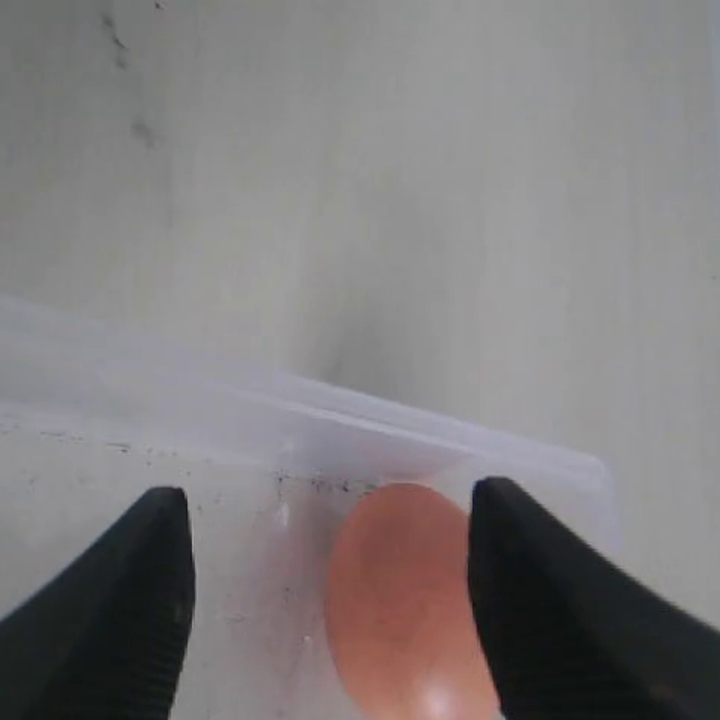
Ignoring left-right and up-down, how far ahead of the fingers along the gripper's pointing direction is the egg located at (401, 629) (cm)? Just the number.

2.4

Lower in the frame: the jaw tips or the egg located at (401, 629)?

The egg located at (401, 629).

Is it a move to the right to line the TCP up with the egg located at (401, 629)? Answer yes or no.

Yes.

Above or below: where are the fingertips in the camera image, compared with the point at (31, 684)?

Above.

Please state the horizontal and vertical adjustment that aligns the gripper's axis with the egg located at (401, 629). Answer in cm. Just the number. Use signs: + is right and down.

[1.6, 4.0]

